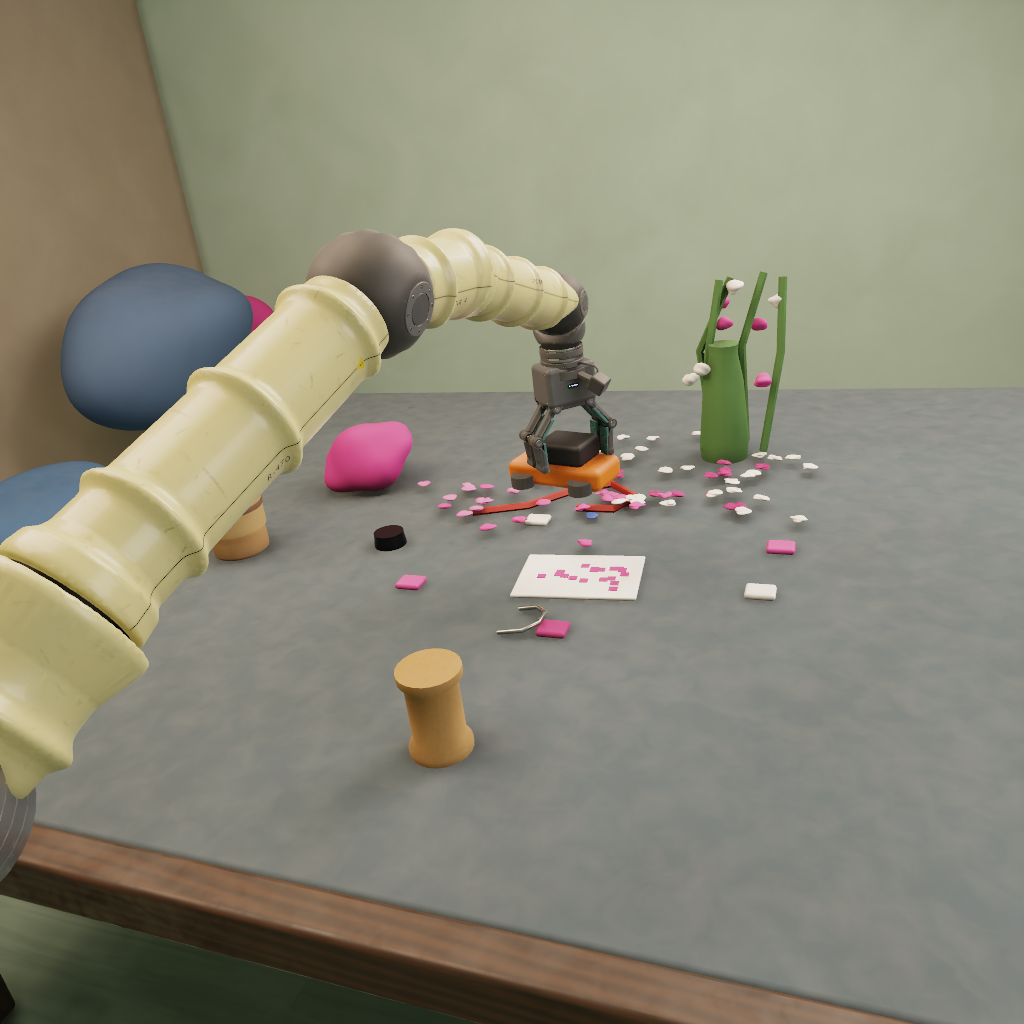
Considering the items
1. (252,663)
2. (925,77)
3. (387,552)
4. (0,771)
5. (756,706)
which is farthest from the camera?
(925,77)

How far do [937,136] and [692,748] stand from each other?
2597 millimetres

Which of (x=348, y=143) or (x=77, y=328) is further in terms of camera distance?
(x=348, y=143)

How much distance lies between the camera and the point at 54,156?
315.3 centimetres

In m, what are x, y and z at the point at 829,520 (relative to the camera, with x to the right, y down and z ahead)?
(0.549, 0.015, 1.478)

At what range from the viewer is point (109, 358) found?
274.0 cm

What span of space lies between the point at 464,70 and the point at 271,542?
229.0 centimetres

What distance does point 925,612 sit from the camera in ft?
3.903

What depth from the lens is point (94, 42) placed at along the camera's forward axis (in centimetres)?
330.0

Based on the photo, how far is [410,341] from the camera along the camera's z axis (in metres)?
0.774

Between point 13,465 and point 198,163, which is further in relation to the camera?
point 198,163

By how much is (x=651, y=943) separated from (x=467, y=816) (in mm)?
247

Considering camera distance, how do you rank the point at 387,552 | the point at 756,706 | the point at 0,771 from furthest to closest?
the point at 387,552 > the point at 756,706 > the point at 0,771

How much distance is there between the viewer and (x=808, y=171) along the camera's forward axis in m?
2.931

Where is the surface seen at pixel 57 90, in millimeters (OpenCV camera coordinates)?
(-1678, -1557, 3154)

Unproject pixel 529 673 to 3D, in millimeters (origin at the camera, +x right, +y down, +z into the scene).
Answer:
(24, 220, 1162)

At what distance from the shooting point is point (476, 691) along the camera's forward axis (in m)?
1.138

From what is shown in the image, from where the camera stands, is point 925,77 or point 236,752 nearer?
point 236,752

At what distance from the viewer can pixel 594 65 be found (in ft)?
9.890

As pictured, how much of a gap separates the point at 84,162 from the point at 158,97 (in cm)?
55.4

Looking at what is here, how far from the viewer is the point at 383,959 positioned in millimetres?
788

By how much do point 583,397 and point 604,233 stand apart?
2.203 metres

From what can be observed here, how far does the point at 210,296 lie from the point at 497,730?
2.410 metres
